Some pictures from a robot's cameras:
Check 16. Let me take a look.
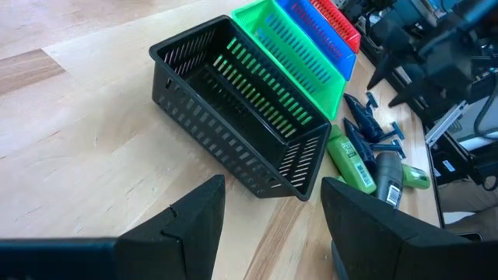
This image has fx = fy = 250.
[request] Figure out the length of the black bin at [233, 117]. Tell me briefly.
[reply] My estimate is 160 mm.
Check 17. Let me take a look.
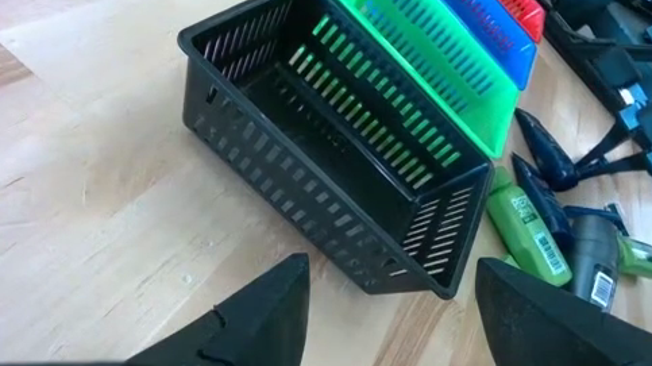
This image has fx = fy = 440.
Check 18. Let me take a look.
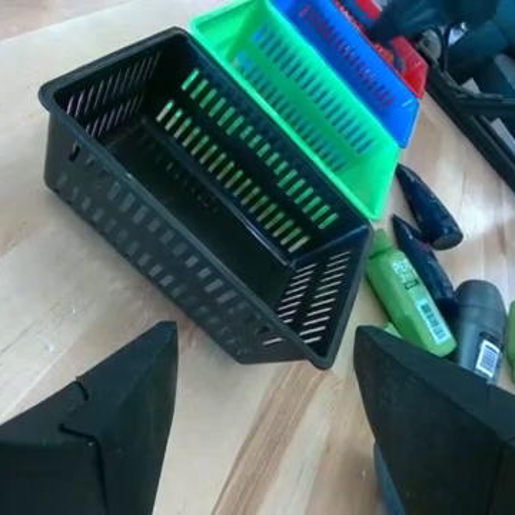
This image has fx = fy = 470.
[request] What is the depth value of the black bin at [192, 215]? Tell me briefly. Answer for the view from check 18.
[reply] Close to 271 mm.
